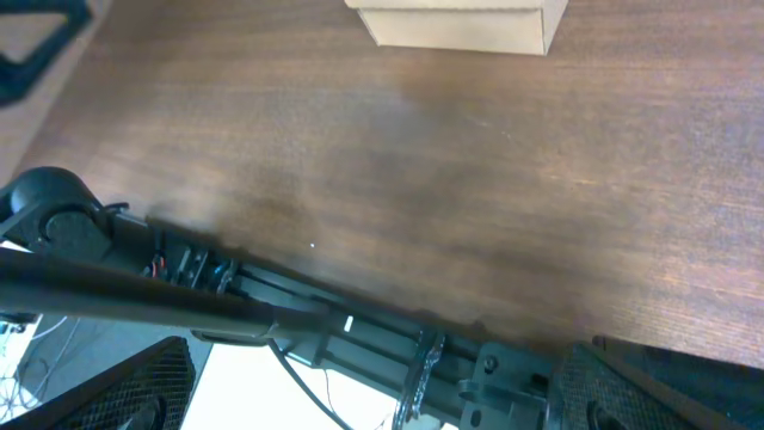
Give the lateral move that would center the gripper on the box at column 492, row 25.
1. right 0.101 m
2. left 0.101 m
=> 1
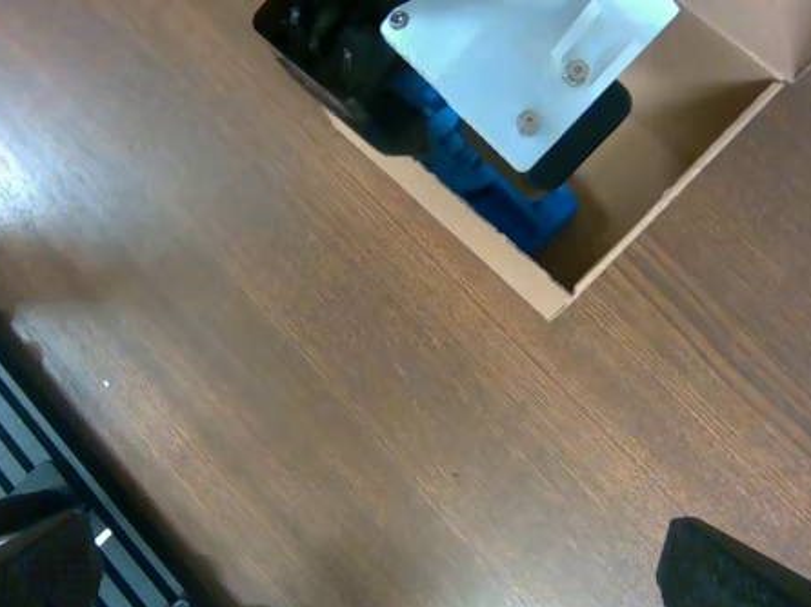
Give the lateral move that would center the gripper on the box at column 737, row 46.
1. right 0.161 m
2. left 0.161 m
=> 1
